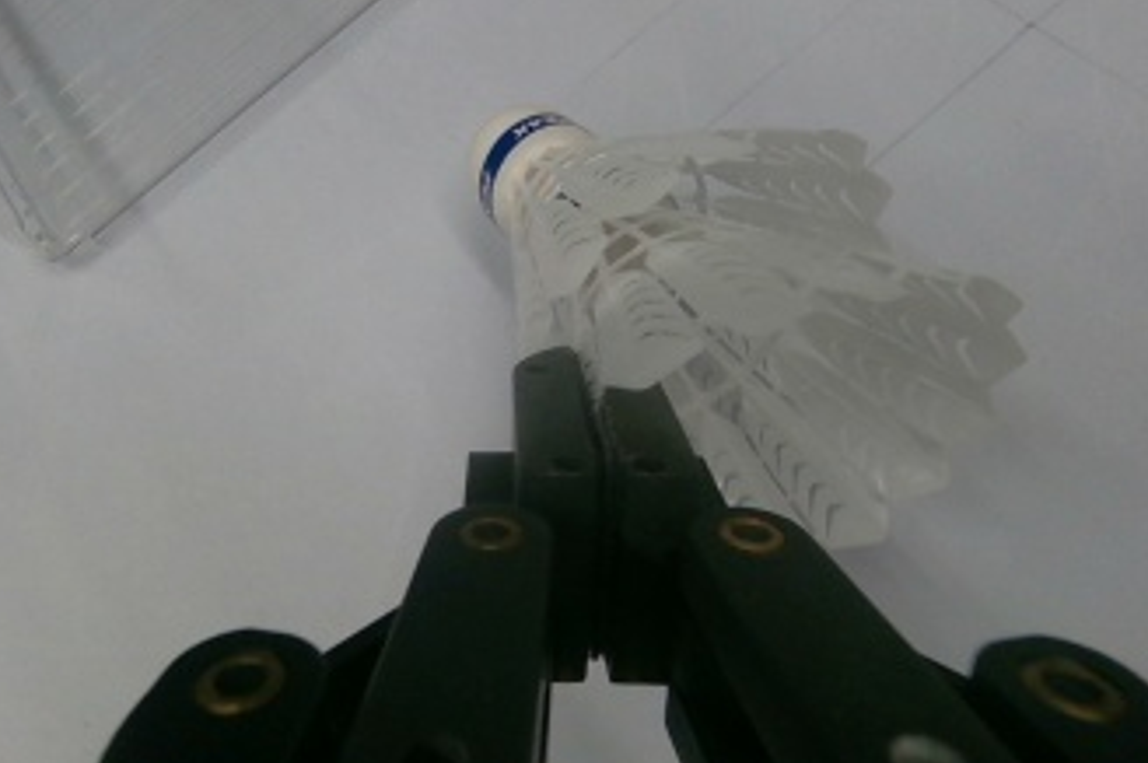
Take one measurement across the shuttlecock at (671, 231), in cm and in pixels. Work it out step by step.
Physical span ≈ 10.2 cm
Endpoints: (509, 113), (956, 439)
Span in the image = sqrt((956 - 509)^2 + (439 - 113)^2) = 553 px
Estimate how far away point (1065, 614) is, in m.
0.126
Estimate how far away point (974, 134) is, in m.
0.152
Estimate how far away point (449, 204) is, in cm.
17.6
